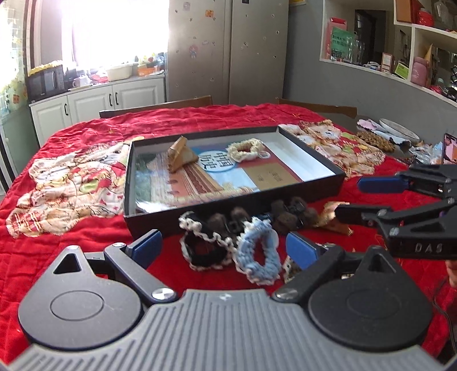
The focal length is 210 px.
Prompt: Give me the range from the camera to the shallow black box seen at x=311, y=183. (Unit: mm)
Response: 275

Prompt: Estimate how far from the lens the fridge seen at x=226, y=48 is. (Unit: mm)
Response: 1292

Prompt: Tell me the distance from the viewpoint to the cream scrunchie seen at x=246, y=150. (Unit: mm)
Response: 411

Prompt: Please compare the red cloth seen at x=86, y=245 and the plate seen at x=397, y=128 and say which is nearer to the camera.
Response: red cloth

